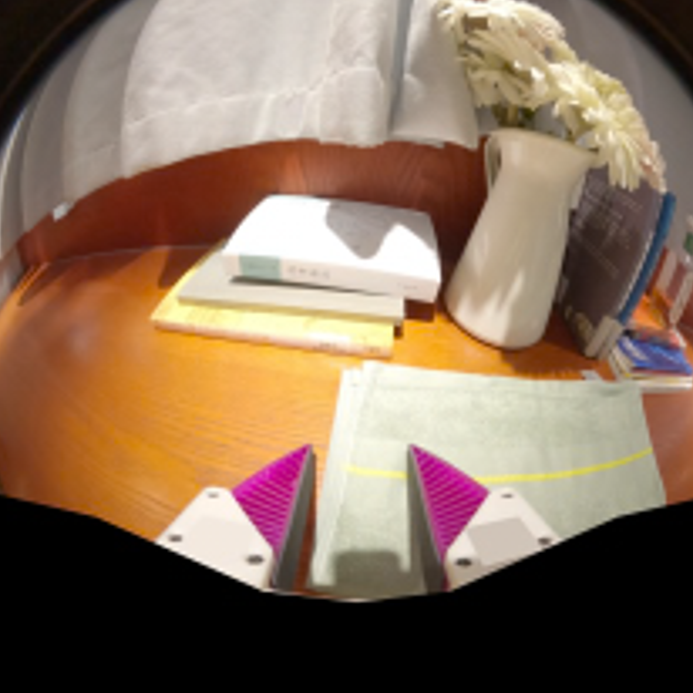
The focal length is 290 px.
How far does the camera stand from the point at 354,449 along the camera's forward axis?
0.663 ft

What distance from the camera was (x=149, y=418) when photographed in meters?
0.215

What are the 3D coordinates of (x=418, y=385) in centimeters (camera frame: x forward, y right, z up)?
(24.2, 6.1, -3.3)

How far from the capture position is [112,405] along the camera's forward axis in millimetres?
219

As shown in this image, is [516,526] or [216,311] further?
[216,311]

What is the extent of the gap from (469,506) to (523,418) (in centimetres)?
15.7

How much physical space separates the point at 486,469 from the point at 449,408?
0.196ft

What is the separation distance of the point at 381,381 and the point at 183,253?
1.322 feet

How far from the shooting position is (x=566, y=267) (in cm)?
31.1

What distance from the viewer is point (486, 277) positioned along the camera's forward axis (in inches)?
10.09

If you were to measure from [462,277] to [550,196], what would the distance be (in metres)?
0.130

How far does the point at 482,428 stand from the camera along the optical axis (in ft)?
0.689

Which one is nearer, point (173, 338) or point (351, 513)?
point (351, 513)

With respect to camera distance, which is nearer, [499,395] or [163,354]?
[499,395]

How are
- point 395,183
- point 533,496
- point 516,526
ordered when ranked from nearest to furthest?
1. point 516,526
2. point 533,496
3. point 395,183

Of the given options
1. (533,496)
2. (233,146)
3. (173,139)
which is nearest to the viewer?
(533,496)

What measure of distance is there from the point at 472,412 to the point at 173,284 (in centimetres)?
40.6

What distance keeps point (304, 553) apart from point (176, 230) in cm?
51.8

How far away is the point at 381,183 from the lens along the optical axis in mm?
345

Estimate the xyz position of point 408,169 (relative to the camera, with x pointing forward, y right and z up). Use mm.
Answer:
(326, 79, 228)

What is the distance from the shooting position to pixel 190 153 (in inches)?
8.97

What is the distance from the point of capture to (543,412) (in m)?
0.215

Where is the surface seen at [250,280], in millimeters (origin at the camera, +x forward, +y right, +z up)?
(305, -105, 71)
